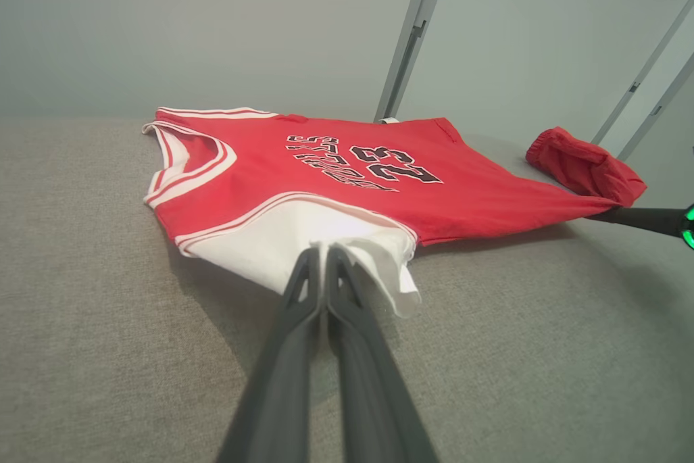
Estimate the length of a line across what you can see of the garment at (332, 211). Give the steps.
Physical size ≈ 35.4 cm
Endpoints: (147, 202), (552, 223)
Size in pixels = sqrt((552 - 147)^2 + (223 - 202)^2) = 406 px
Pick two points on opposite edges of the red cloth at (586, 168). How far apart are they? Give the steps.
Physical size ≈ 14.8 cm
Endpoints: (537, 138), (635, 199)
Size in pixels = sqrt((635 - 537)^2 + (199 - 138)^2) = 115 px
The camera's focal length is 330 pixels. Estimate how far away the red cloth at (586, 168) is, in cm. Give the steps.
Depth = focal length * physical size / size in pixels = 330 * 14.8 / 115 = 42.5 cm
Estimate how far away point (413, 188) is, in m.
0.320
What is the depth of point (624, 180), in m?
0.414
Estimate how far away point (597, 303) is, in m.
0.273
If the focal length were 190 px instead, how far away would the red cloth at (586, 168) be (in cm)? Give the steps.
Depth = focal length * physical size / size in pixels = 190 * 14.8 / 115 = 24.5 cm
